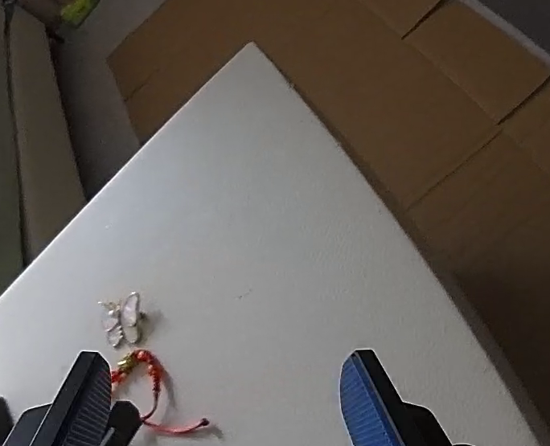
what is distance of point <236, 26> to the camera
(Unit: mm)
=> It's about 1021 mm away.
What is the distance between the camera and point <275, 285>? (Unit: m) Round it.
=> 0.24 m.
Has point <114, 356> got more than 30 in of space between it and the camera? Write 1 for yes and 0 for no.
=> 0
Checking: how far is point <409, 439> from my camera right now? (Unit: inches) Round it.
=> About 3 in from the camera.
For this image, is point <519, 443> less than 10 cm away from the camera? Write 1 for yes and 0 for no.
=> 0
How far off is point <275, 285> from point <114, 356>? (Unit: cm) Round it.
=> About 12 cm apart.
